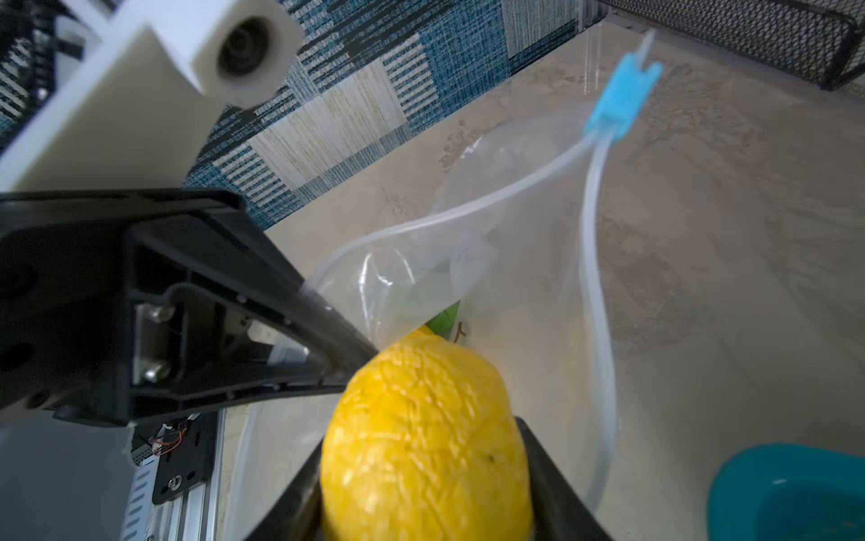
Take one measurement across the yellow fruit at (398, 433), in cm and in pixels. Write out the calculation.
Physical size ≈ 4.7 cm
Opposite edges: (326, 433), (520, 433)
Apparent size = 520 - 326 = 194 px
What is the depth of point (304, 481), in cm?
7.1
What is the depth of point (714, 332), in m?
0.23
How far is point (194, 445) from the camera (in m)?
0.34
